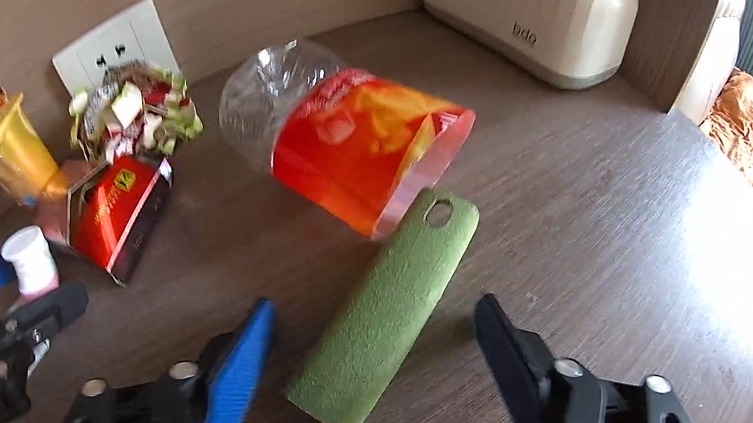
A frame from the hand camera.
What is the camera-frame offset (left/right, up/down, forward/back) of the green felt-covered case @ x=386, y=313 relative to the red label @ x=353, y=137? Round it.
0.01 metres right; 0.06 metres down; 0.02 metres back.
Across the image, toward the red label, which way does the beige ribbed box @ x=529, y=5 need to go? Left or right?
Left.
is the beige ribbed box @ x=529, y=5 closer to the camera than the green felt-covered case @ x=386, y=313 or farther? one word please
Farther.
